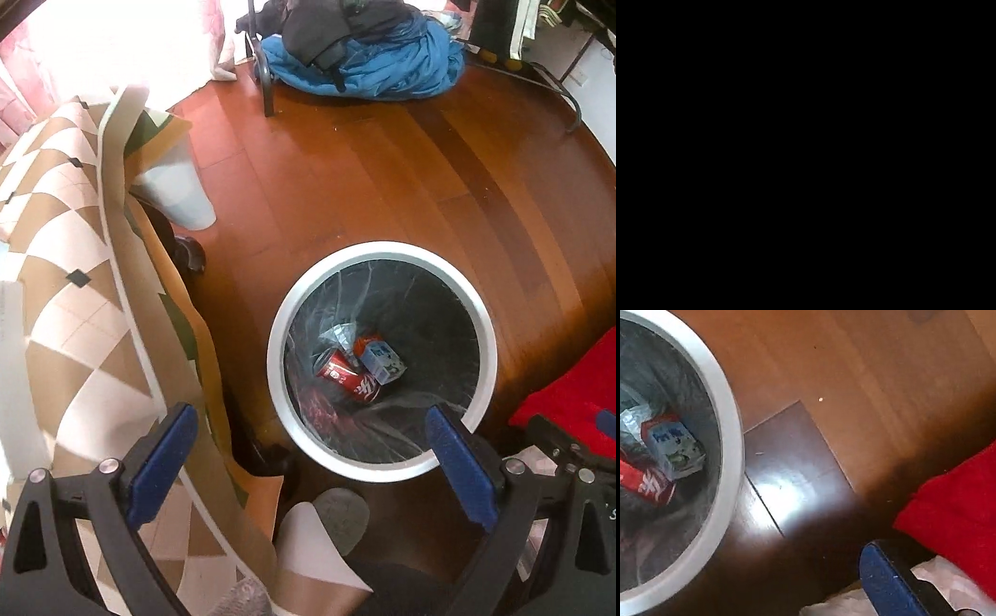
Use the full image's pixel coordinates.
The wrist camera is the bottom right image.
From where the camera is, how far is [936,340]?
0.53m

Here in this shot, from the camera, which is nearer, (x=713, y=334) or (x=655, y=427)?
(x=655, y=427)

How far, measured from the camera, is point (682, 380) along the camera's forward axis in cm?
29.4

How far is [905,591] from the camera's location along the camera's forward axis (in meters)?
0.09

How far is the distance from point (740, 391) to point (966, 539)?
33.9 cm

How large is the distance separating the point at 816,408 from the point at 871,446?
0.10m

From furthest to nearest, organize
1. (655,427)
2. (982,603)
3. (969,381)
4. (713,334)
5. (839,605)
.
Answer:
1. (969,381)
2. (713,334)
3. (655,427)
4. (839,605)
5. (982,603)

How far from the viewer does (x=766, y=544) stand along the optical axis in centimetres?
47.6

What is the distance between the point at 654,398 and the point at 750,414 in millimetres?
134

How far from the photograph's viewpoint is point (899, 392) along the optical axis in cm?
51.6

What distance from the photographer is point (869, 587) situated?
0.362ft

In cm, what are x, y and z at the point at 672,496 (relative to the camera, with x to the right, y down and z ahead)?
(-16.0, 4.2, 40.0)

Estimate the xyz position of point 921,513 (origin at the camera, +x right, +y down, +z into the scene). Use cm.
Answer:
(13.3, 5.8, 39.2)

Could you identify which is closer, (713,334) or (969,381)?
(713,334)

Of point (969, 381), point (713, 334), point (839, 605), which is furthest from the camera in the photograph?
point (969, 381)

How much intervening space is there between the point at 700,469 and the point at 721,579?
16.6 centimetres

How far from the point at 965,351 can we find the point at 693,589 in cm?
56.5

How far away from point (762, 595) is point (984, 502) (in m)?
0.32

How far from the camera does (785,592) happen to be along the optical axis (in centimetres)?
48.1

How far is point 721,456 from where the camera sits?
0.22 meters

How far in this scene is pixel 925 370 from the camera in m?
0.53

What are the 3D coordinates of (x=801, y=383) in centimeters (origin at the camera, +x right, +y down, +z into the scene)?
(-0.7, -11.0, 48.7)

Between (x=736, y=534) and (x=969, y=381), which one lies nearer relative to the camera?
(x=736, y=534)
